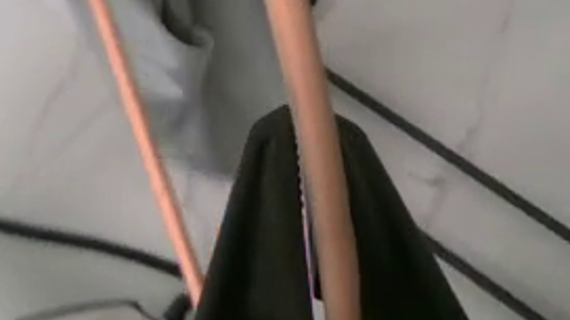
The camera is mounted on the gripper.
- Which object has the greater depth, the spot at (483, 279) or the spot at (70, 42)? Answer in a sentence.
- Of the spot at (483, 279) and the spot at (70, 42), the one sitting further away is the spot at (70, 42).
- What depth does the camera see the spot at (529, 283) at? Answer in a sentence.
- The spot at (529, 283) sits 43.3 inches from the camera.
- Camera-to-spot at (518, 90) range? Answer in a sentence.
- In camera coordinates, the spot at (518, 90) has a depth of 47.7 inches.
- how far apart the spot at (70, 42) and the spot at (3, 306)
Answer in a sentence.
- The spot at (3, 306) lies at a distance from the spot at (70, 42) of about 20.1 inches.
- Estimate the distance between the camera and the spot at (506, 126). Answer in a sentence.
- The camera sees the spot at (506, 126) at a depth of 46.9 inches.
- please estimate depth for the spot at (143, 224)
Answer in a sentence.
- Measured from the camera, the spot at (143, 224) is 45.7 inches away.
